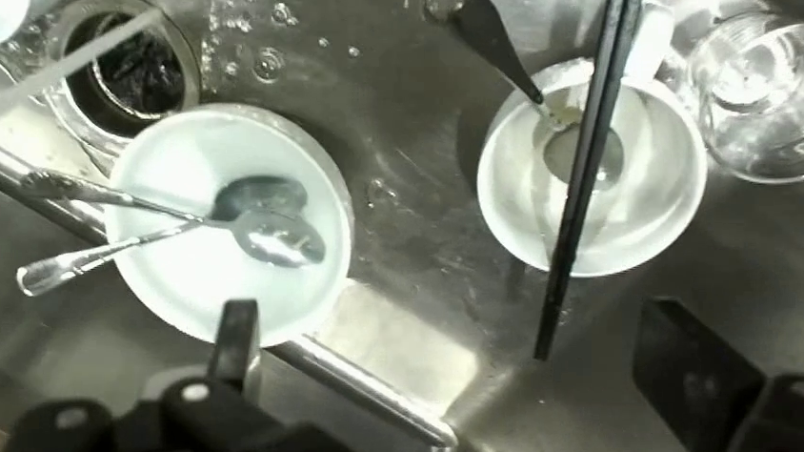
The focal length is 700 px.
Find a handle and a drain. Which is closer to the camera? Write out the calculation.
Handle: pixel (44, 275), depth ~ 44.9 cm
Drain: pixel (137, 87), depth ~ 49.8 cm
Depths: 44.9 < 49.8
Answer: handle
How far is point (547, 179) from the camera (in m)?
0.419
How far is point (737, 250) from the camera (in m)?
0.422
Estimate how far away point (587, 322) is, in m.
0.474
